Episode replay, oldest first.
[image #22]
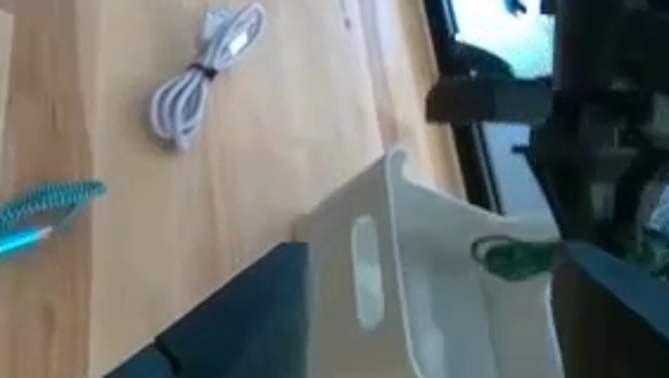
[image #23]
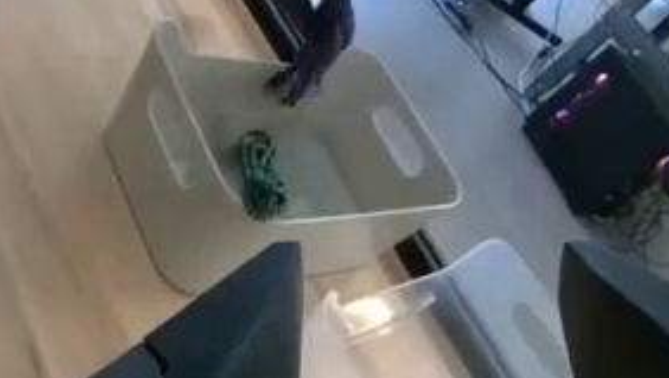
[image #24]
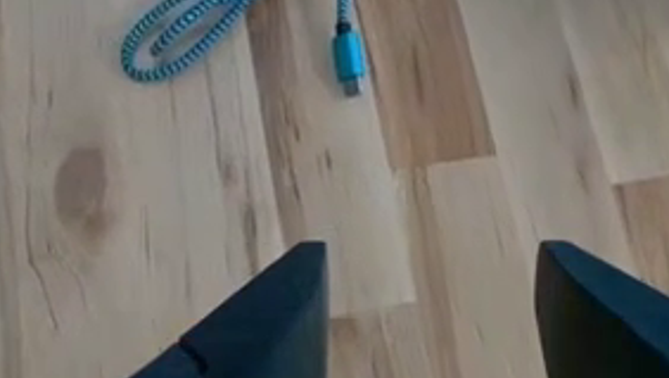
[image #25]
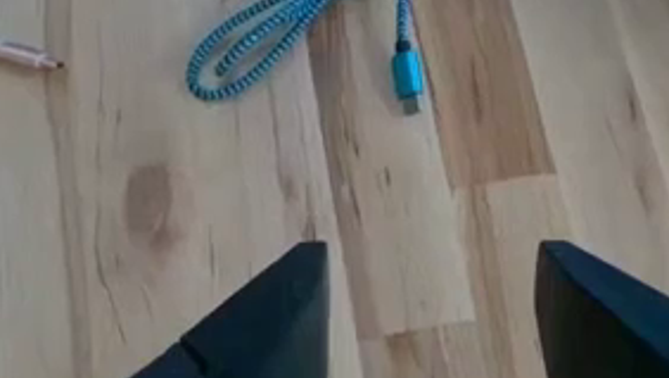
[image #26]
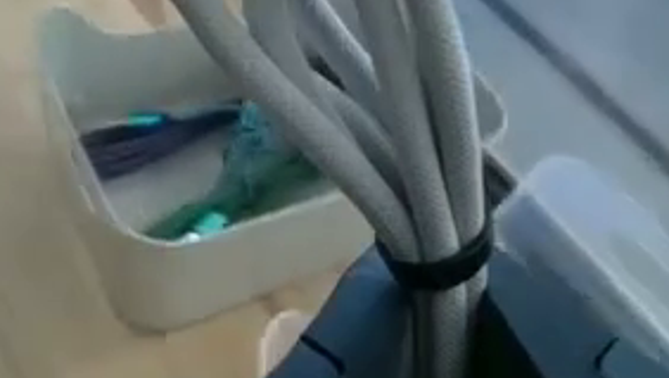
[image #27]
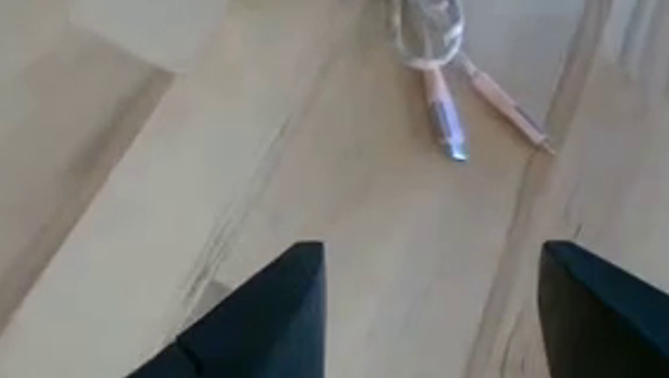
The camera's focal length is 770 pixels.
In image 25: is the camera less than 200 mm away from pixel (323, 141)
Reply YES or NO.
NO
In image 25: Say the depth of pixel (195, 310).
Its depth is about 269 mm.
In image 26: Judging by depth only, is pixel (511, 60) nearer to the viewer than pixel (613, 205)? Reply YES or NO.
NO
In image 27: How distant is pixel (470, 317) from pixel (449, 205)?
The distance is about 38 mm.
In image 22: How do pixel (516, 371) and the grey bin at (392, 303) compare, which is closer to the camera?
Going with the grey bin at (392, 303).
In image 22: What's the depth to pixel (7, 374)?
That's 308 mm.
